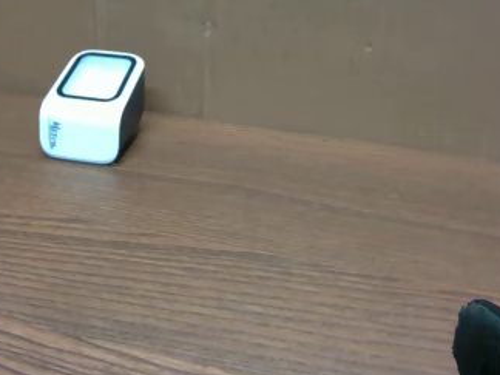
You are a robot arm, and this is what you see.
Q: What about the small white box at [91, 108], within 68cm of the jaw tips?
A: yes
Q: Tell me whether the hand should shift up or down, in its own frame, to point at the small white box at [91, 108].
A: down
